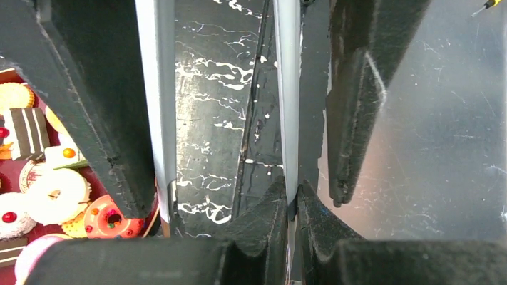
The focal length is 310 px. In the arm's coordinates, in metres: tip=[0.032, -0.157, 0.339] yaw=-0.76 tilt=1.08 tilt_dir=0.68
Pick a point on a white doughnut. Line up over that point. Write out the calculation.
White doughnut: pixel (57, 194)
Spot straight below the gripper: (291, 182)
Error right in the picture: about -0.234 m
Error up in the picture: about 0.001 m
Picture right, in the arm's axes = (cos(yaw), sin(yaw)) = (cos(-0.76), sin(-0.76)) = (0.725, -0.689)
Picture up, in the arm's axes = (-sin(yaw), cos(yaw)) = (0.689, 0.725)
Move = error right * picture right + error up * picture up = -0.234 * (0.725, -0.689) + 0.001 * (0.689, 0.725) = (-0.169, 0.162) m
Goal = tip + move = (0.032, -0.157) + (-0.169, 0.162) = (-0.137, 0.005) m
Distance to move = sqrt((-0.169)^2 + 0.162^2) = 0.234 m
Already lined up (within 0.02 m)? 0.234 >= 0.02, so no
